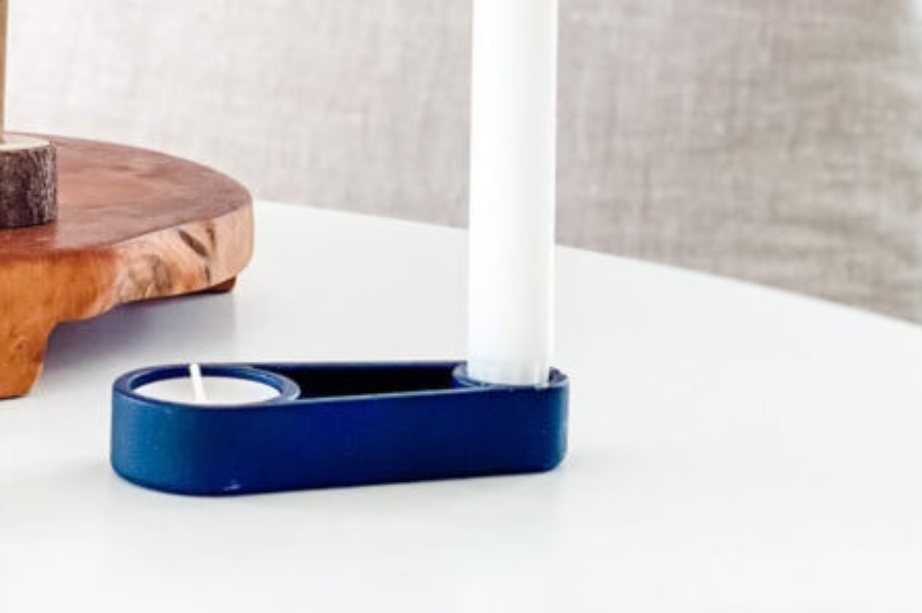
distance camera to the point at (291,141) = 1.52 meters
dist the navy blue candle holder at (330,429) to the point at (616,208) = 0.61 meters
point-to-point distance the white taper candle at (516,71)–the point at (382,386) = 0.10 meters
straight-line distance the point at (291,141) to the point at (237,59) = 0.04 meters
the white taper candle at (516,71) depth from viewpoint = 0.91 meters
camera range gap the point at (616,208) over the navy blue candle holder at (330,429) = 0.60 meters
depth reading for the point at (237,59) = 1.53 meters
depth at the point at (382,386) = 0.95 meters
